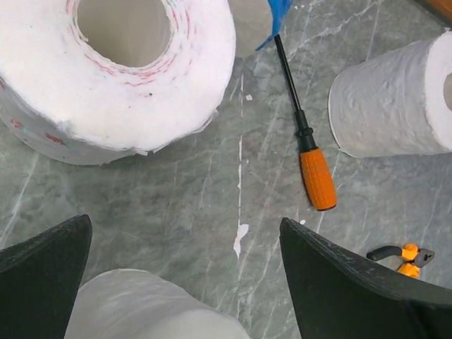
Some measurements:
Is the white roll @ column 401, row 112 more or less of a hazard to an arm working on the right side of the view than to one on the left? more
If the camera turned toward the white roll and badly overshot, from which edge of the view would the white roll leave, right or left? left
